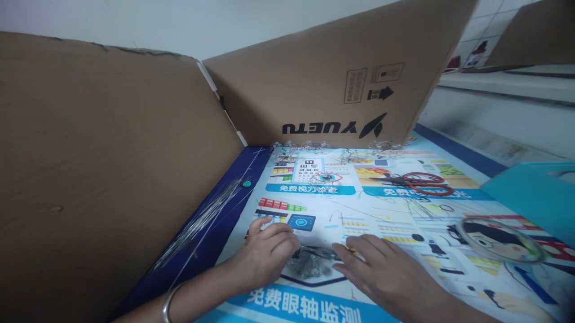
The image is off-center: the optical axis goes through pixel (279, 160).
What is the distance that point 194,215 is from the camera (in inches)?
15.39

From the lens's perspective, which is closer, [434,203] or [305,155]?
[434,203]

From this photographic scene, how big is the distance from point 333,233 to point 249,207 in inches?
8.48

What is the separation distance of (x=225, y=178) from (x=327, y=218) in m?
0.38

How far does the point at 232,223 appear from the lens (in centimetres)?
35.1

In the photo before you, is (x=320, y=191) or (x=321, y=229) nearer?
(x=321, y=229)

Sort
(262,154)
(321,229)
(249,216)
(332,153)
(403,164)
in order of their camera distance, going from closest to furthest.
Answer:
(321,229), (249,216), (403,164), (332,153), (262,154)

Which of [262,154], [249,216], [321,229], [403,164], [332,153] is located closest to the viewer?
[321,229]

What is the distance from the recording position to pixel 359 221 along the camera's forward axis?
303mm

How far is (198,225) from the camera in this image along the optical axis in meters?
0.36

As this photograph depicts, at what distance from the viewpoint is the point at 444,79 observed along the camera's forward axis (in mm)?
620

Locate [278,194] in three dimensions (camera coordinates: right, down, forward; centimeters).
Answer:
(-0.2, 13.1, 40.8)

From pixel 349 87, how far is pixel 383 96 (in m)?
0.10

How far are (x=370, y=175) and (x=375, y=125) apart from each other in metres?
0.23

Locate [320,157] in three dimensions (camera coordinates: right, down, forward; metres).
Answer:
(0.160, -0.014, 0.545)

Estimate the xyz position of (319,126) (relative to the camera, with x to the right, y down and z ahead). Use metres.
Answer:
(0.153, -0.170, 0.537)

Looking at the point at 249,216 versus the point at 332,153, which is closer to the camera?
the point at 249,216

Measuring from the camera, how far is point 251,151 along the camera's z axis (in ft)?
2.26

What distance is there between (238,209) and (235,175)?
0.594 feet

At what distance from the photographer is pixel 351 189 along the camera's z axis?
0.38 metres

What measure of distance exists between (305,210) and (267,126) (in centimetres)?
47.3

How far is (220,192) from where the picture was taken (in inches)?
18.21

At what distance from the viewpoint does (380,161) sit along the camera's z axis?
46.7 centimetres
